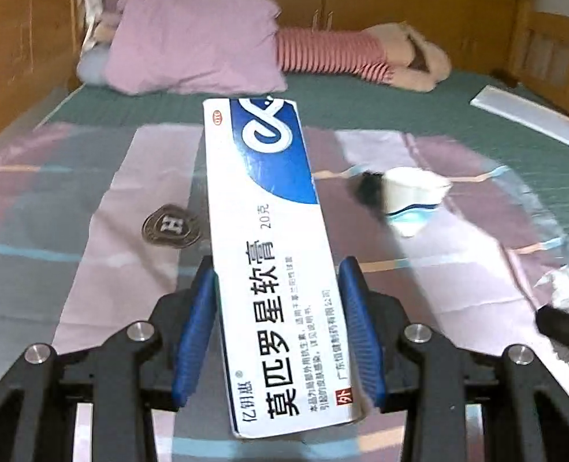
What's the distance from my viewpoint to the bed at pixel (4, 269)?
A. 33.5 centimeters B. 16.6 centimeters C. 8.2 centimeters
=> A
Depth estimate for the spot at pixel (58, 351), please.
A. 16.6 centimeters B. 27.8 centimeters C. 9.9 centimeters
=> B
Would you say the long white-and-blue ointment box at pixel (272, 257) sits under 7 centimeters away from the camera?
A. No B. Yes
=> A
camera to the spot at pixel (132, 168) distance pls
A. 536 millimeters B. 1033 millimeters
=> A
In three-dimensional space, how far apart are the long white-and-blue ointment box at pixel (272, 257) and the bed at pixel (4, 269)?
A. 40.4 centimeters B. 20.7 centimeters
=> A
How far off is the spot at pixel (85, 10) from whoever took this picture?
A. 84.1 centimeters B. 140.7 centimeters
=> A
